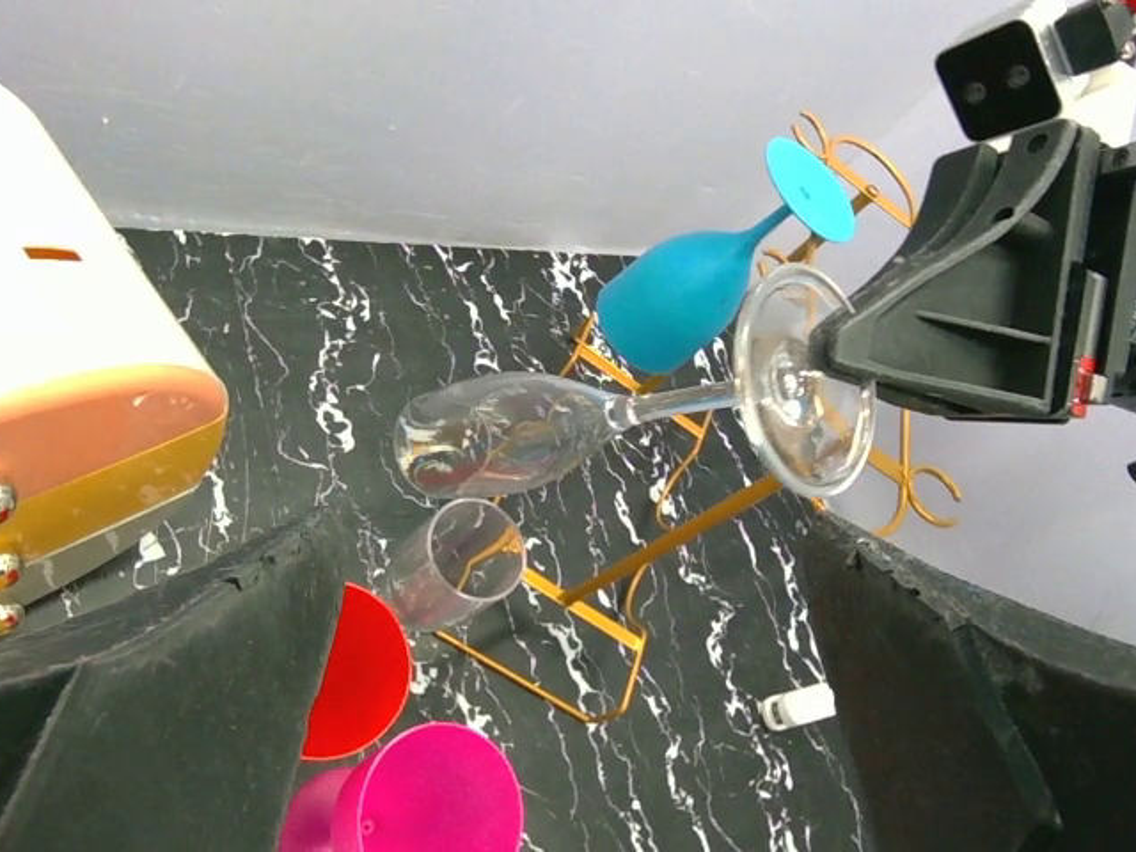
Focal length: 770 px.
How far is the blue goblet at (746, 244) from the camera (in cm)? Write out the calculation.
Real size ≈ 18.4 cm
Edges: (620, 354), (832, 170)
Apparent size = √((832 − 620)² + (354 − 170)²) = 281 px
Depth = focal length × real size ÷ apparent size = 770 × 18.4 ÷ 281 = 50.4 cm
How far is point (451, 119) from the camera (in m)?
0.62
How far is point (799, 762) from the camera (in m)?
0.70
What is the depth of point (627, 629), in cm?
66.2
